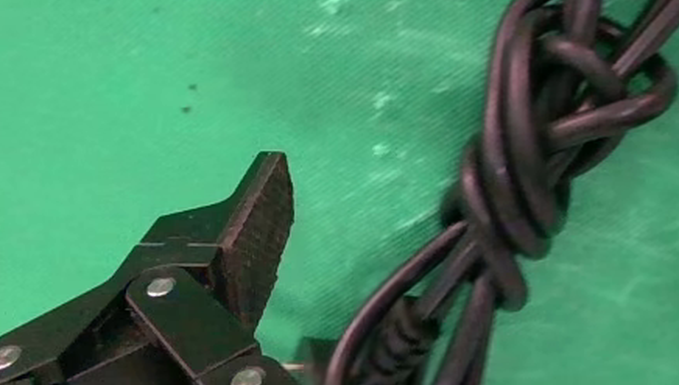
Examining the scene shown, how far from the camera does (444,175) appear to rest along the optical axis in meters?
0.179

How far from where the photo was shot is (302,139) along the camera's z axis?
187mm

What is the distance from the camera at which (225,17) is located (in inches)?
7.24

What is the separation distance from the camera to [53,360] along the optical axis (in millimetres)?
102

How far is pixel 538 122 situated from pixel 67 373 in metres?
0.098

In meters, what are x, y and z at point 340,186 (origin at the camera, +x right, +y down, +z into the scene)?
(0.001, -0.002, 0.189)

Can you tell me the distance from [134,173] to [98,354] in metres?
0.101

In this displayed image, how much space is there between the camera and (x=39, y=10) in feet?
0.646

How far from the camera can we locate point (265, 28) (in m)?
0.182

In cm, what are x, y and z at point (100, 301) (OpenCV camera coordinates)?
(-3.6, 1.6, 11.4)

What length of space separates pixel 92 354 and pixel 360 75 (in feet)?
0.318

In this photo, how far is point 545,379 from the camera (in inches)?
7.43

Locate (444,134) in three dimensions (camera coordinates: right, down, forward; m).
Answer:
(0.028, -0.015, 0.176)

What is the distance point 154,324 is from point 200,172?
0.097 metres

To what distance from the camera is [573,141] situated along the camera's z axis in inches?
5.65

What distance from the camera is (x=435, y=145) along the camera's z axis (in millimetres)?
178

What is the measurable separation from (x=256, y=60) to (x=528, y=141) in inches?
3.11

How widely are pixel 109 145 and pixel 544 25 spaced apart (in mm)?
125

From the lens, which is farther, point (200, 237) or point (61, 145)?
point (61, 145)

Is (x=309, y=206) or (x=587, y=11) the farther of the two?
(x=309, y=206)
